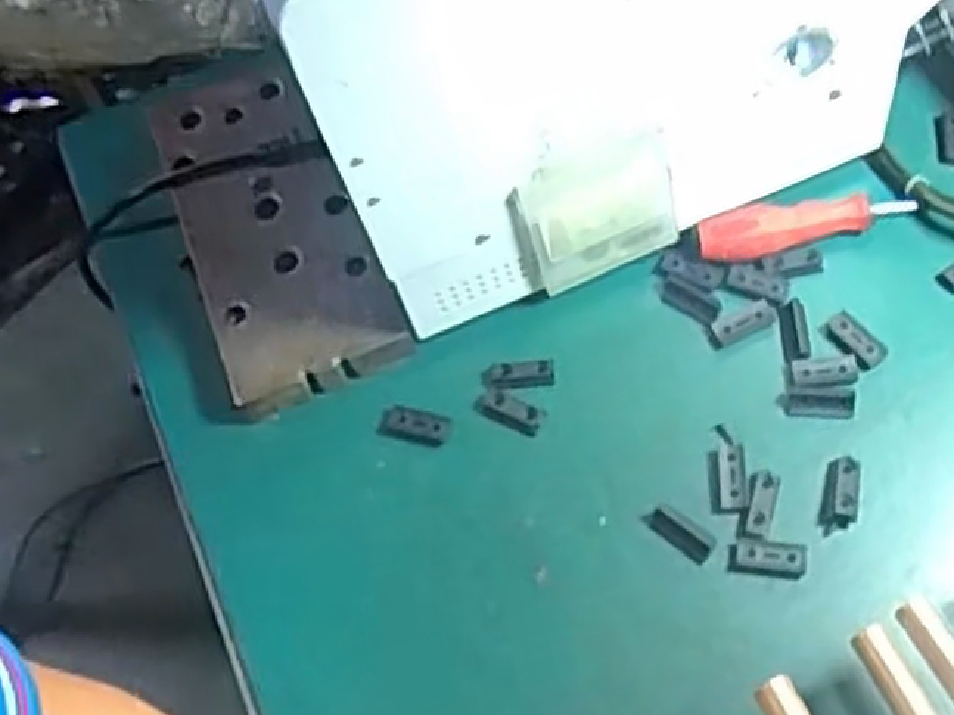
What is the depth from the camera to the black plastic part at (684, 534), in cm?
59.7
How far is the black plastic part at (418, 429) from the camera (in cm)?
64.5
